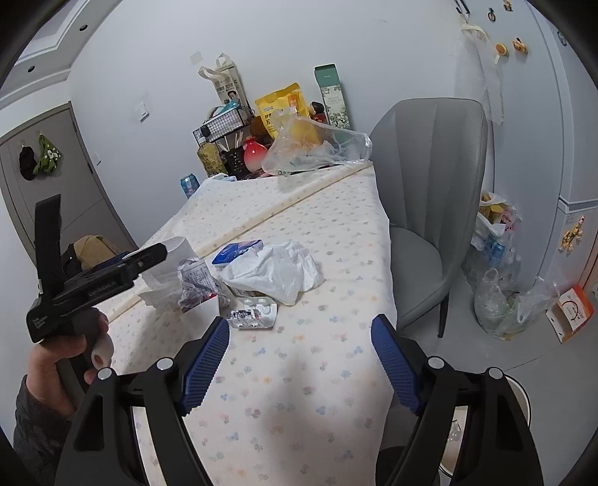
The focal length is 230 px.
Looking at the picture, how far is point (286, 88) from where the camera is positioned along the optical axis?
628 millimetres

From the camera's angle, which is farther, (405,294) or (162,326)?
(405,294)

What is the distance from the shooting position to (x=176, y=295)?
272 millimetres

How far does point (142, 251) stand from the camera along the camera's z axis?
17.7cm

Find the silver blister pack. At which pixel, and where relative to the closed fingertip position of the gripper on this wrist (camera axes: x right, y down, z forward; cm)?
[254,316], offset (-4.4, 2.1, 8.3)

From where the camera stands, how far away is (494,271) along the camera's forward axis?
0.653 metres

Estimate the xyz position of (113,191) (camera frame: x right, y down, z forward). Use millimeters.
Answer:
(-1492, -523, 1347)

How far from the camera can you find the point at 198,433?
0.142 metres

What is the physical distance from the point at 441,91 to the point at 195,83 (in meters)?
1.167

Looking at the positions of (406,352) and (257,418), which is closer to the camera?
(406,352)

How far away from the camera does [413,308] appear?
19.98 inches

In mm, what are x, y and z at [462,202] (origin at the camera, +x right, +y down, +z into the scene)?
(381, -126, 428)

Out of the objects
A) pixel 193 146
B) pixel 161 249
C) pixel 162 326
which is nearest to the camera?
pixel 161 249

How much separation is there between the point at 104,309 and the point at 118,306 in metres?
0.114

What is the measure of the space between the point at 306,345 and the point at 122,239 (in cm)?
206.6

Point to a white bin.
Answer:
[456, 446]

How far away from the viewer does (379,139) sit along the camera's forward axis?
2.251 ft

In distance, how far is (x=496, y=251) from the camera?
2.188 ft

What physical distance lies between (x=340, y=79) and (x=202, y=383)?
1067mm
